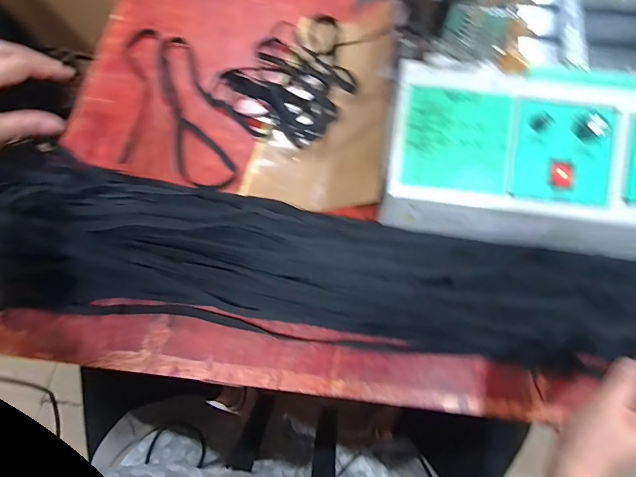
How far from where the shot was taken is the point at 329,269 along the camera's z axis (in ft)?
1.49

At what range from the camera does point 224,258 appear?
1.507 feet

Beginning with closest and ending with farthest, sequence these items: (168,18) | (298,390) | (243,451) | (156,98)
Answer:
1. (298,390)
2. (243,451)
3. (156,98)
4. (168,18)

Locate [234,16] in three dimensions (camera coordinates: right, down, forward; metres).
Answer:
(-0.143, -0.387, 0.647)

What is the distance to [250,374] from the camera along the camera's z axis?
46.6 centimetres

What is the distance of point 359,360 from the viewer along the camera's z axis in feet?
1.52

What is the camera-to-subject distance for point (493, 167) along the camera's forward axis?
1.249 feet

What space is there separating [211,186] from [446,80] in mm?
343

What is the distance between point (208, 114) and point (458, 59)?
379mm

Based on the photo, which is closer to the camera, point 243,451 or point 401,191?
point 401,191

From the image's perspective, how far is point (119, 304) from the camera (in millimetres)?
491

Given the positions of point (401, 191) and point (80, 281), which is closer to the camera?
point (401, 191)

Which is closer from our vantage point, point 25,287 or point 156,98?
point 25,287

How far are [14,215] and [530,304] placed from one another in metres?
0.64

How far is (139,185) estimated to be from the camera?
505 millimetres

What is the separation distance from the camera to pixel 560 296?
417 millimetres

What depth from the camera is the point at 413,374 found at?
456mm

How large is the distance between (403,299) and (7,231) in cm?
48.4

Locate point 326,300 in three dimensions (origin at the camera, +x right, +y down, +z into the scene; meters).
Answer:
(0.012, 0.078, 0.459)

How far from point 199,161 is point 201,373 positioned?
0.30 metres

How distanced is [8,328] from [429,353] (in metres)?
0.54

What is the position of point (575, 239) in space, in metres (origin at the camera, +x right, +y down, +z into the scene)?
(0.309, 0.002, 0.410)

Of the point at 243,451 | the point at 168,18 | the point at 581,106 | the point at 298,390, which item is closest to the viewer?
the point at 581,106
